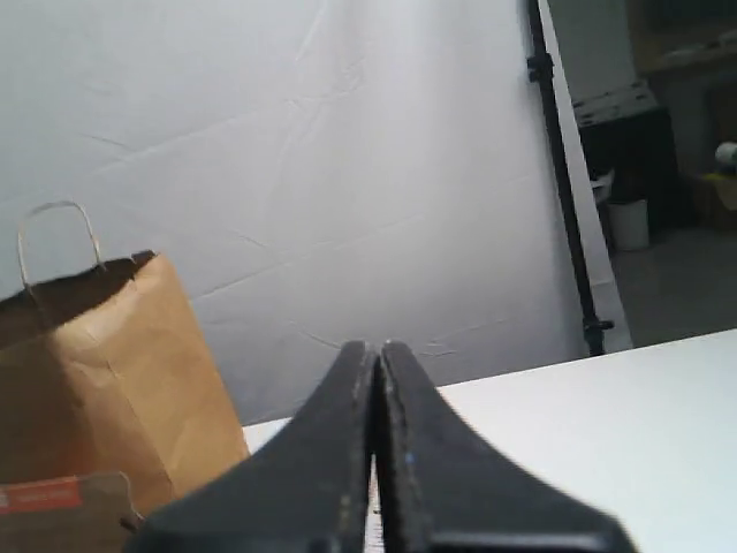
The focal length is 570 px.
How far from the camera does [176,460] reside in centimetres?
44.2

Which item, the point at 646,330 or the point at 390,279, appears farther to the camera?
the point at 646,330

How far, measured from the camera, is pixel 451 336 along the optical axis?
962mm

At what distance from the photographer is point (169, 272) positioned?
518 mm

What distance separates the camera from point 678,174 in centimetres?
345.6

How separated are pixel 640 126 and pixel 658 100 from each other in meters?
0.192

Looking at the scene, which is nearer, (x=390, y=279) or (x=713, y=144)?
(x=390, y=279)

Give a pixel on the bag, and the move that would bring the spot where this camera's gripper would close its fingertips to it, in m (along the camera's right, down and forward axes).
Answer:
(92, 369), offset (-0.188, 0.045, 0.269)

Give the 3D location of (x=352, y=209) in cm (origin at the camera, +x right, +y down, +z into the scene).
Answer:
(-2.3, -7.4, 92.7)

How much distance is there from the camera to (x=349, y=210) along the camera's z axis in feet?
3.044

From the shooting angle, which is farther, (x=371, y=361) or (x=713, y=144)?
(x=713, y=144)

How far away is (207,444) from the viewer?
496 mm

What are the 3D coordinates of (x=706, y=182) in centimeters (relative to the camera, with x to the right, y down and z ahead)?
(195.5, -41.2, 330.2)

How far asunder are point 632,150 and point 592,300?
2879mm

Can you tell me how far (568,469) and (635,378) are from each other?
6.58 inches

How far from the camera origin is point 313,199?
0.927 m

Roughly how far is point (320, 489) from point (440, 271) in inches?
34.90

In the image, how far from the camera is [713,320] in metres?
2.283
